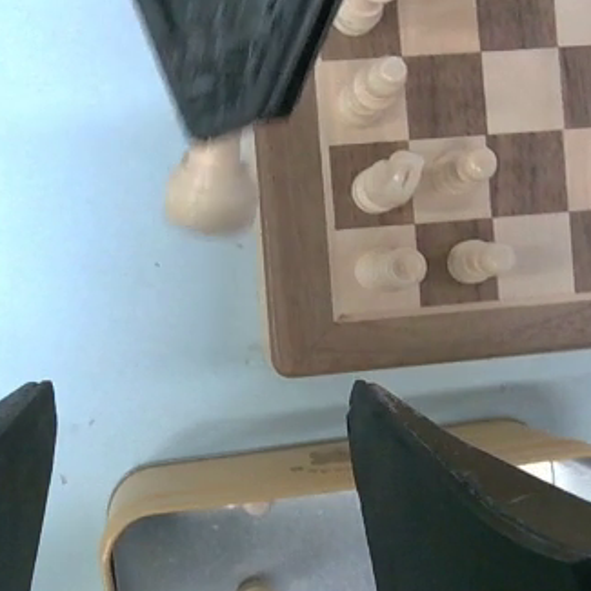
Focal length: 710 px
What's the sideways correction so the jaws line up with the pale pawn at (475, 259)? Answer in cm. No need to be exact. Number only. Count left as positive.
-9
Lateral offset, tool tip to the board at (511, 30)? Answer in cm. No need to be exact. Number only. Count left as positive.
-11
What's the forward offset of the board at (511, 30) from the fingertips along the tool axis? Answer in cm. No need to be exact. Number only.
16
